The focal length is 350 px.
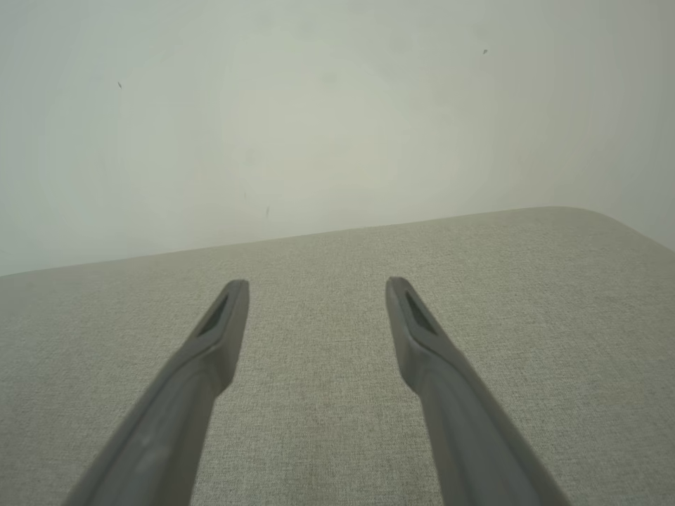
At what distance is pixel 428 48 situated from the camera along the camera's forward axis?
1.773 ft

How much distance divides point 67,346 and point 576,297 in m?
0.45

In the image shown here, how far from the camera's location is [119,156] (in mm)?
607

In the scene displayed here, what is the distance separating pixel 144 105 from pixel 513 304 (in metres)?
0.62

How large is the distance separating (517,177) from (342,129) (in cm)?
31.4

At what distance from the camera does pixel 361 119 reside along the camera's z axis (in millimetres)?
581

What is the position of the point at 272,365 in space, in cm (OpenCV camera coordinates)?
(-4.8, 8.4, 25.0)

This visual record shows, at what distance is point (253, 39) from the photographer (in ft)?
1.76

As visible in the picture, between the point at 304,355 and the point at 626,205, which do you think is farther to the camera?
the point at 626,205

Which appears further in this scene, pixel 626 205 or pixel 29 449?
pixel 626 205

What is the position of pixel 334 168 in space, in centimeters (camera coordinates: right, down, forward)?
(-0.5, -14.7, 61.2)

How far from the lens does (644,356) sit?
0.22 m

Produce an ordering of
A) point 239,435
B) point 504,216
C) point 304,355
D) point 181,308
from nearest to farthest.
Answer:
point 239,435 < point 304,355 < point 181,308 < point 504,216

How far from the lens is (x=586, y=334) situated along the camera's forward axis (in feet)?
0.80

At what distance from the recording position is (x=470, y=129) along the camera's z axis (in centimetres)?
58.4

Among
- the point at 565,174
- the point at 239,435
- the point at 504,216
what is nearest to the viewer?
the point at 239,435

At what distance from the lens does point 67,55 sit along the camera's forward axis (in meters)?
0.55

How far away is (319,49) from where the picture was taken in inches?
21.34

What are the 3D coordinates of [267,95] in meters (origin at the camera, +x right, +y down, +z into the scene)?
(-0.112, -0.253, 0.568)

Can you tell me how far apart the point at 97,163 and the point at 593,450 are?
766 millimetres

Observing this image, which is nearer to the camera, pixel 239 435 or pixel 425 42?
pixel 239 435

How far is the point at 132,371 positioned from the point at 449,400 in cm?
27.7

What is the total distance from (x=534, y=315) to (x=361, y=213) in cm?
41.0
